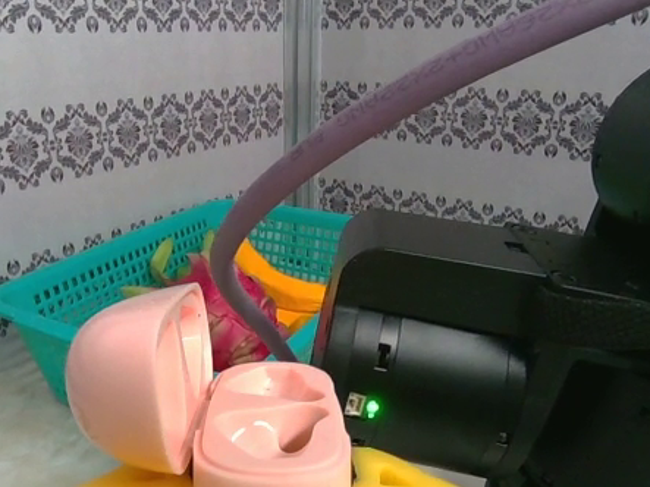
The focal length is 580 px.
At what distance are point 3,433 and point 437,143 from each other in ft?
1.86

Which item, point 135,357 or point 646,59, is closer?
point 135,357

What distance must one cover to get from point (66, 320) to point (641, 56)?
600 mm

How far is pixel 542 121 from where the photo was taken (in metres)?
0.66

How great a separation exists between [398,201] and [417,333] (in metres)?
0.64

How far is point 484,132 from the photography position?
2.281 ft

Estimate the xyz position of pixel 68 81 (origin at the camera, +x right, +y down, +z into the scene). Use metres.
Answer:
(-0.242, -0.153, 0.529)

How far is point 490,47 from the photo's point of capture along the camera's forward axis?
9.2 centimetres

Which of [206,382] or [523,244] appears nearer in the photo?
[206,382]

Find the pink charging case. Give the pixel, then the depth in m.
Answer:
[264,458], 0.075 m

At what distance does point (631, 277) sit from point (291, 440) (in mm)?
113

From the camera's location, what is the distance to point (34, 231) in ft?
1.72

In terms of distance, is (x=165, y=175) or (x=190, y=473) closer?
(x=190, y=473)

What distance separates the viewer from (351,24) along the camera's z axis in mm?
751

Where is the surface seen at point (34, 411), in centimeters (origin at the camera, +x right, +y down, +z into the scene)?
(-24.7, 14.3, 46.3)

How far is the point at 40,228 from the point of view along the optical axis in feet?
1.74

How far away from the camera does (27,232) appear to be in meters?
0.52

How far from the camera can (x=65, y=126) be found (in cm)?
53.4
